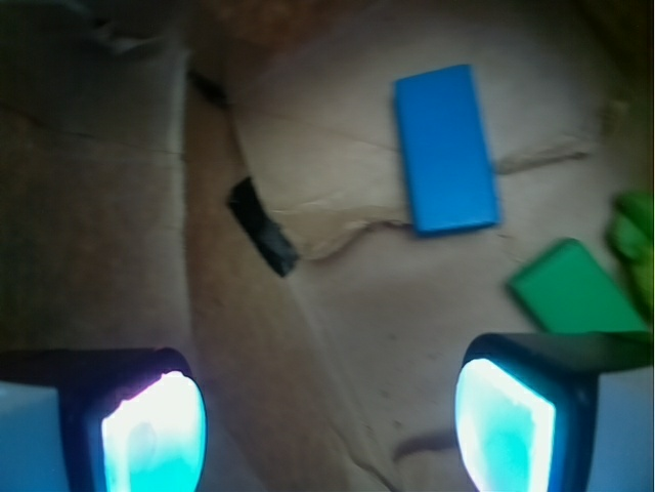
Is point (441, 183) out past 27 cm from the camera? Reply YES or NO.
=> NO
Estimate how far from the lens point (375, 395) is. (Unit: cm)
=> 15.5
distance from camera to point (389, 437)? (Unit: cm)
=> 15.4
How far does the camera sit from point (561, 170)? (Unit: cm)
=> 13.3
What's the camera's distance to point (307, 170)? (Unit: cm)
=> 15.6
